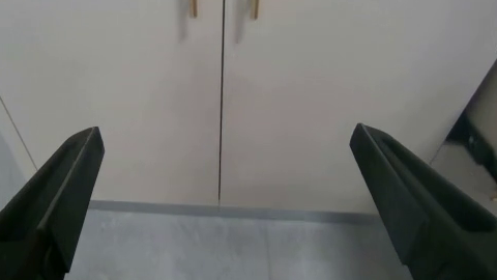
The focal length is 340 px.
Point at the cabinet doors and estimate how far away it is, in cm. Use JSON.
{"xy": [319, 75], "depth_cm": 55.0}
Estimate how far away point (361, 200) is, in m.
0.775
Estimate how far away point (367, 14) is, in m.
0.475
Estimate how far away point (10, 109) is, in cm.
62.8
